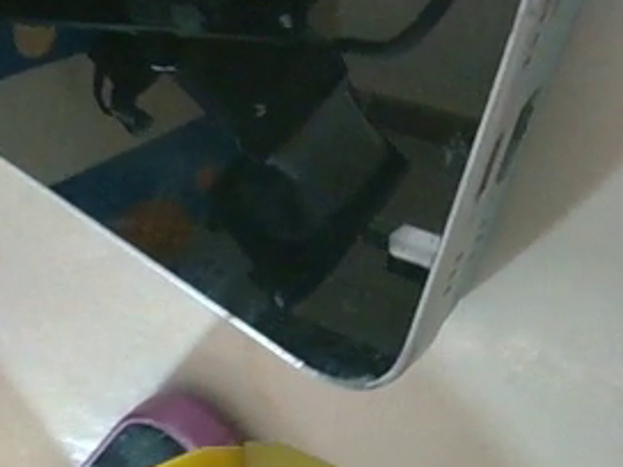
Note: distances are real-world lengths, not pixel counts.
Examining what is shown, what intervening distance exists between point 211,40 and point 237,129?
0.036 feet

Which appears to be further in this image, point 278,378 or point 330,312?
point 278,378

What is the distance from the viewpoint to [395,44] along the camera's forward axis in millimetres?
91

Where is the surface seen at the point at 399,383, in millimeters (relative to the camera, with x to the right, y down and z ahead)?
(12, 21, 128)

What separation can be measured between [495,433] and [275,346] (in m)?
0.03

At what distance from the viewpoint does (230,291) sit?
0.381 ft

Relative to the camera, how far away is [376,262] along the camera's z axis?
3.99 inches

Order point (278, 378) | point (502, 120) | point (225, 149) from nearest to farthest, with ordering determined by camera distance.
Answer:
point (502, 120)
point (225, 149)
point (278, 378)

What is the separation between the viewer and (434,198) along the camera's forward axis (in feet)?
0.31

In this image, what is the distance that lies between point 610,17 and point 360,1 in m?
0.03

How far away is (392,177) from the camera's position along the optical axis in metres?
0.10

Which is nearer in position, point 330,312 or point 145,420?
point 330,312

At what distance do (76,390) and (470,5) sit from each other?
0.384 ft

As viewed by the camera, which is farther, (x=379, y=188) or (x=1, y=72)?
(x=1, y=72)

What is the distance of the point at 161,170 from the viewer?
0.382ft

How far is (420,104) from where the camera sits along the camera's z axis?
92 millimetres

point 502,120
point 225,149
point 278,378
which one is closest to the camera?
point 502,120

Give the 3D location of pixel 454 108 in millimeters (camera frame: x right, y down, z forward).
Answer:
(14, -12, 90)

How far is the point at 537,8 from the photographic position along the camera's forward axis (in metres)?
0.08

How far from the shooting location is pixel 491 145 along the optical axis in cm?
8.9

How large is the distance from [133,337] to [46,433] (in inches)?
1.63

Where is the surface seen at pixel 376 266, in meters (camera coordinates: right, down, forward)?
(0.007, 0.004, 0.102)

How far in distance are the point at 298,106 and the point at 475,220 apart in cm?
2.3
